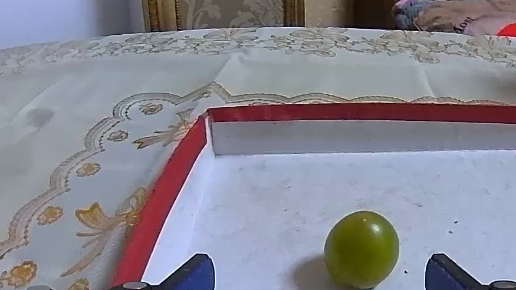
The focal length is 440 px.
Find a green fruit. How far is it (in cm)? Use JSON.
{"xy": [362, 246], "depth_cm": 18.3}
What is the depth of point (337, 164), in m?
0.286
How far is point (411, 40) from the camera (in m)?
0.561
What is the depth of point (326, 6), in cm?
116.9
